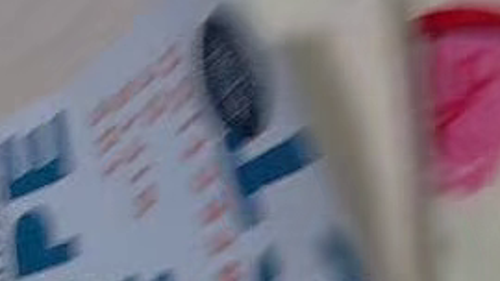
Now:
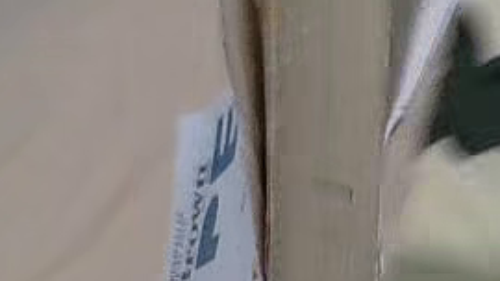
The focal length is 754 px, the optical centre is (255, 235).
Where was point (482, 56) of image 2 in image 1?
out of view
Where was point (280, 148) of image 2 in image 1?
moved
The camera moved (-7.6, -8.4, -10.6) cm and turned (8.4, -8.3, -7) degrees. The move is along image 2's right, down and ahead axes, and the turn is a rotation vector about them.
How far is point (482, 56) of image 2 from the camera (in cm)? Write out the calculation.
Match in image 1: out of view, so can't triangulate
Depth by eye ≈ 49.3 cm
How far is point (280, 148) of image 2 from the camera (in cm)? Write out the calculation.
Match in image 1: it moved, so can't triangulate
Depth by eye ≈ 9.0 cm
